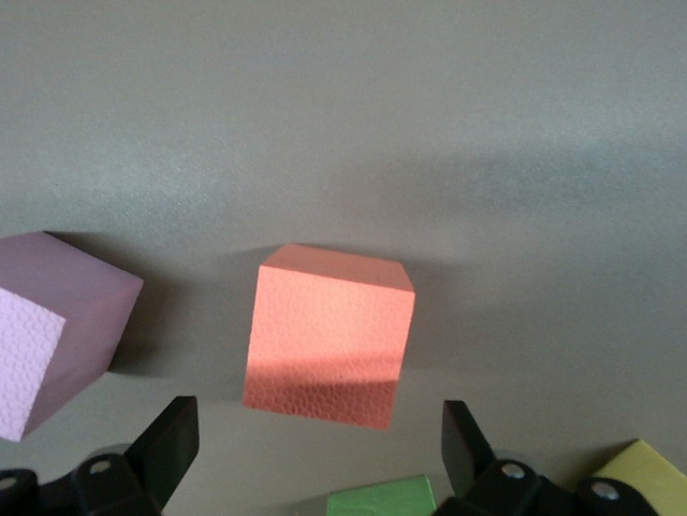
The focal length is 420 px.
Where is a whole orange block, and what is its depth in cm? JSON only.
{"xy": [329, 334], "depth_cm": 15.9}
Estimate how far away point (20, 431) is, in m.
0.17
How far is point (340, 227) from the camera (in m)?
0.21
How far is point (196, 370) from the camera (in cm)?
22.8
